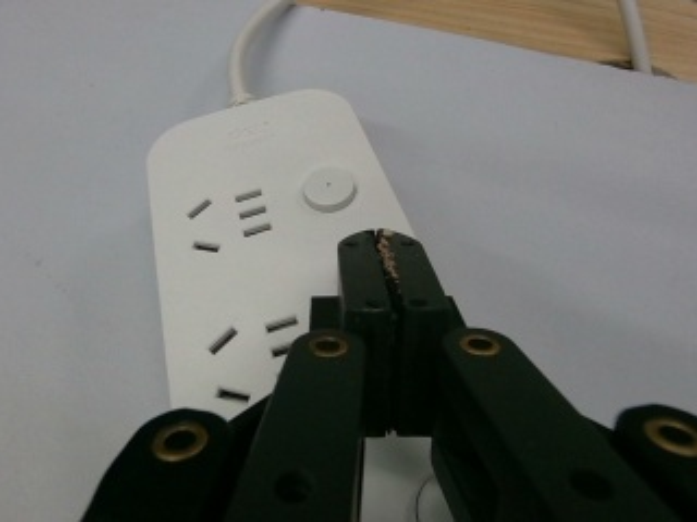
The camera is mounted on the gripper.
Prompt: Jaw opening for the round button (millimetres)?
Response: I'd put it at 14 millimetres.

Prompt: How far from the camera would you say the round button is (millimetres)?
Response: The camera is 131 millimetres from the round button.

